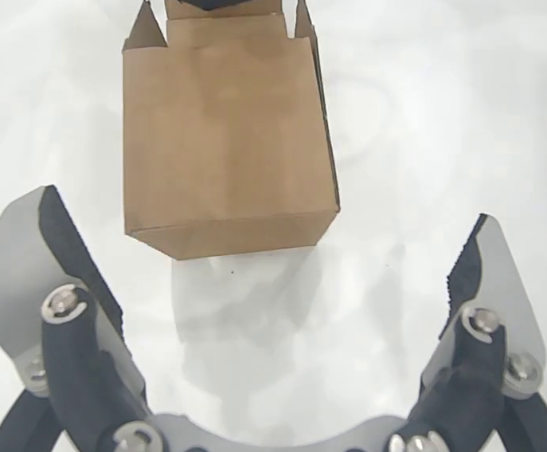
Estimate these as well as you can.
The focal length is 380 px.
**Let me know the depth of pixel (193, 363). (in inches)**
Close to 8.2 inches.

**How much distance lies between pixel (84, 144) and pixel (193, 363), point to point? (in inches)**
Looks like 5.8 inches.

**How far from the camera would you say pixel (84, 144) is? (in inches)**
The camera is 9.2 inches from pixel (84, 144).

**Find the distance between pixel (361, 63) and the camera. (in inches)**
Estimated at 9.9 inches.

